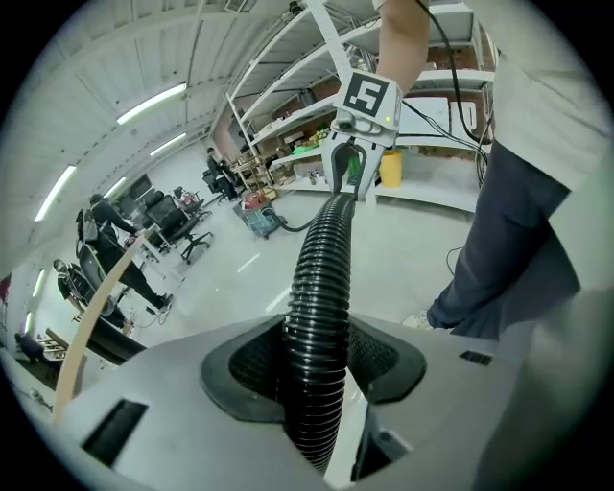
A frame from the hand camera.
Say the depth of point (294, 202). Reply in plain English.

The distance from the camera to point (294, 202) is 2.04 m.

In terms of distance to the camera, which is greater: point (239, 240) or point (395, 182)? Reply in plain English.

Of the two, point (239, 240) and point (395, 182), the farther is point (239, 240).

Tell me how far into the scene the vacuum cleaner near (261, 220) sits, measured from the camera. Reply in plain English.

From where the picture was taken, the vacuum cleaner near (261, 220) is about 1.44 m away.

checking depth order, point (402, 186) or point (315, 183) nearer the camera? Reply in plain English.

Weighing point (402, 186) against point (315, 183) for camera distance, the nearer is point (402, 186).

depth from camera for point (318, 180)
Reply in plain English.

The camera's distance to point (318, 180) comes out to 1.76 m.

